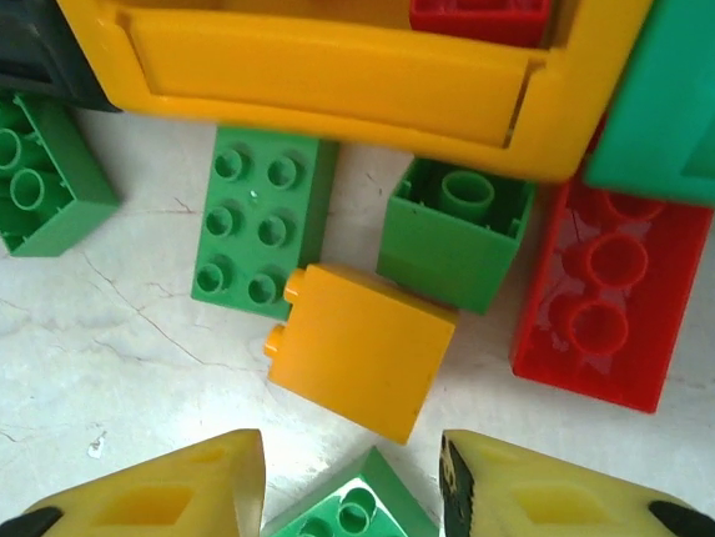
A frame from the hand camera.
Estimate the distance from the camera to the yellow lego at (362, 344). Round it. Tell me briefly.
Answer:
Roughly 12 cm.
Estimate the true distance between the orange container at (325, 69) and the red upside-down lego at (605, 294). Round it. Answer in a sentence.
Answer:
That's roughly 8 cm.
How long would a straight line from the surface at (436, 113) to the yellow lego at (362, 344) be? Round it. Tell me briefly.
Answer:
Roughly 6 cm.
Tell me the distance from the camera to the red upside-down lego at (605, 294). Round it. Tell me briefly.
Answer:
12 cm.
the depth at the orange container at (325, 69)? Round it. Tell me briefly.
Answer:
About 11 cm from the camera.
